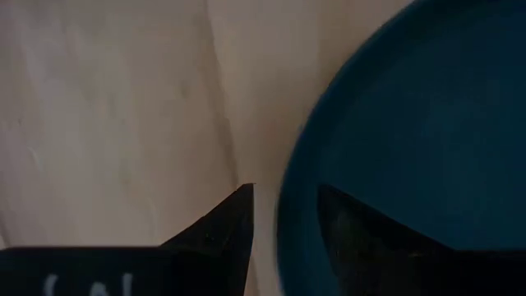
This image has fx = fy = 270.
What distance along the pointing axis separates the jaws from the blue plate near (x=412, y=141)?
Close to 1.8 cm.
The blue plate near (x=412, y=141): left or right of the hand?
I'd say right.
